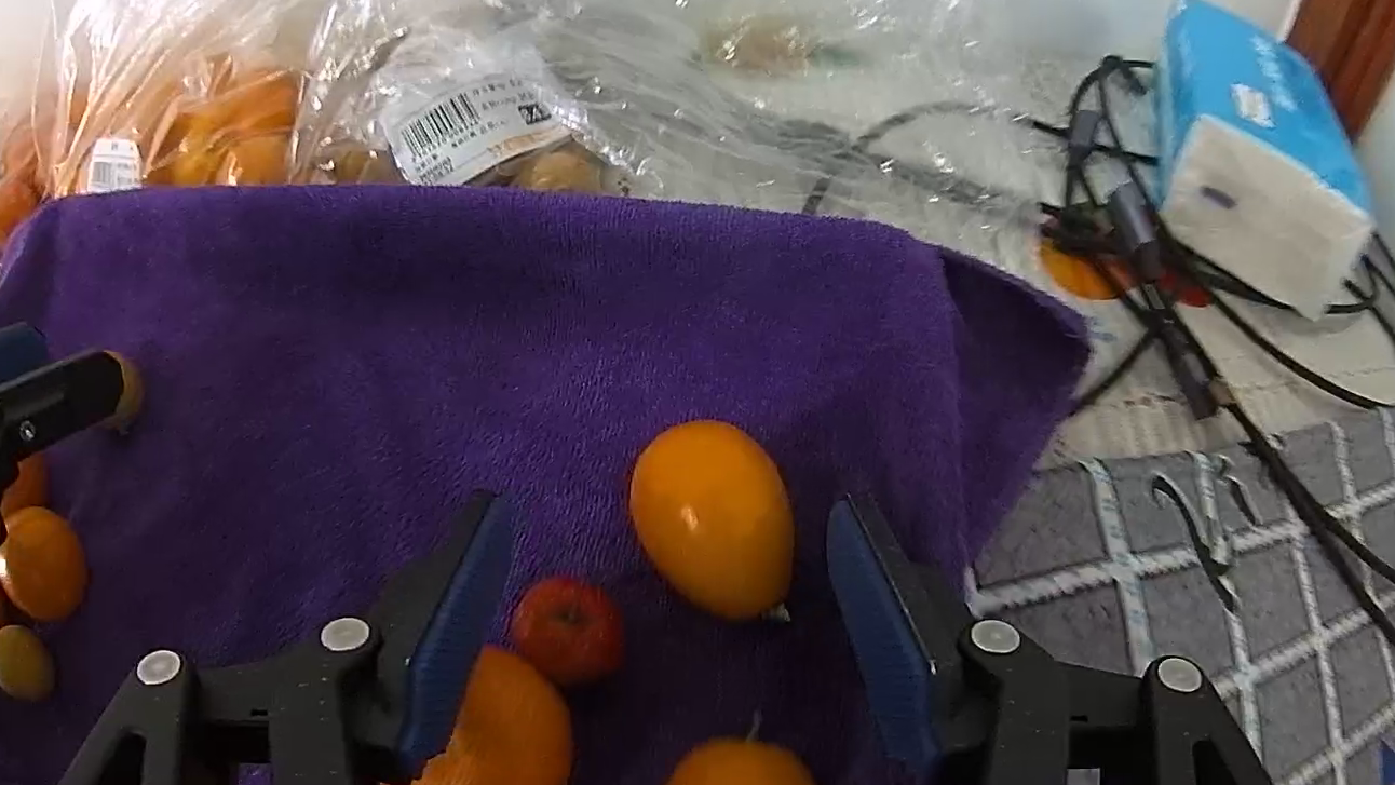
Question: Cropping in from just one edge, from which edge, top or bottom, would the small red fruit at pixel 569,636 survive longer than the oval orange fruit at pixel 713,518?
Answer: top

Question: If you counted objects on each side of the photo's vertical midline, which side's count, left or right, would include the purple towel at pixel 347,357?
Answer: left

